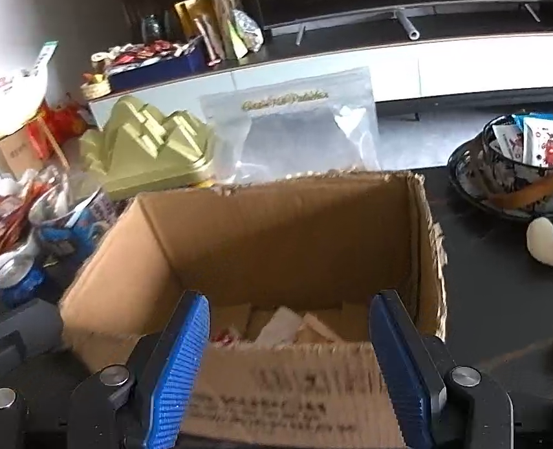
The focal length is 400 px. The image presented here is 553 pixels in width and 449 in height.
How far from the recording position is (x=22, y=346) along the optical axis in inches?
4.49

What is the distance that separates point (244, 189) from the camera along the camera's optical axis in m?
0.303

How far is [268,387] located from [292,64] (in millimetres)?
1231

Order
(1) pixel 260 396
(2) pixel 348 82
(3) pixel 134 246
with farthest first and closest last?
(2) pixel 348 82, (3) pixel 134 246, (1) pixel 260 396

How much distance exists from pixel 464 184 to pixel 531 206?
0.102m

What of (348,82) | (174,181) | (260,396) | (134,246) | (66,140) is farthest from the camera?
(66,140)

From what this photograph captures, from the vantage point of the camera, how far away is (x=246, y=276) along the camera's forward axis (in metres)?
0.365

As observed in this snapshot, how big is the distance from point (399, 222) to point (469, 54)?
114.4 centimetres

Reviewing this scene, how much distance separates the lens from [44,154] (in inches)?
87.04

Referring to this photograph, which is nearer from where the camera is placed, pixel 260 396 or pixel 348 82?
pixel 260 396

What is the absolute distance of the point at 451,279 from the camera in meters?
0.372

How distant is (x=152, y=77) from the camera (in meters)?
1.378

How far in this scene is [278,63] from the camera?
1.266 metres

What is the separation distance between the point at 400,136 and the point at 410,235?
3.946 feet

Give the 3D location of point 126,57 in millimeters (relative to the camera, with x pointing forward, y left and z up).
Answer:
(1402, 602, 647)

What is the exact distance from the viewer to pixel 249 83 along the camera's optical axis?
52.47 inches

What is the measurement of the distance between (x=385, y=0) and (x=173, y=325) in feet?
5.187

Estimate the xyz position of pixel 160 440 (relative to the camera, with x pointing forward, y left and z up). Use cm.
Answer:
(7.4, 2.5, -4.7)

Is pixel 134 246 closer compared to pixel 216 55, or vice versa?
pixel 134 246

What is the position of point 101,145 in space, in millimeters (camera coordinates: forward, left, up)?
(484, 233, 101)

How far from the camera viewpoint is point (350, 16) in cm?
140.2

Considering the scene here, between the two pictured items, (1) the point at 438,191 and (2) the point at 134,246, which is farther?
(1) the point at 438,191

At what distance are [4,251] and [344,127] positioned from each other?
0.430 meters
